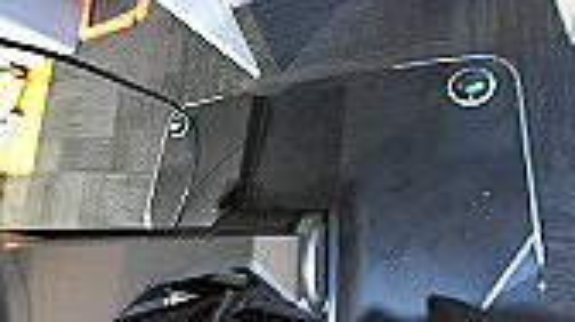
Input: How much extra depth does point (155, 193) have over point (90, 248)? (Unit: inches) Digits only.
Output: 18.7
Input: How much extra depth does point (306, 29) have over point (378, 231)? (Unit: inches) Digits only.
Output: 18.3
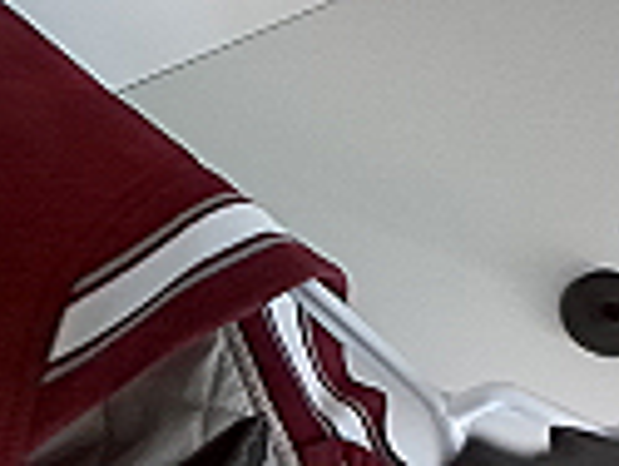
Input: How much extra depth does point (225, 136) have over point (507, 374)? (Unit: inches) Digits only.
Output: 2.4
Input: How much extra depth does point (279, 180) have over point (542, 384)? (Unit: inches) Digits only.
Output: 1.9
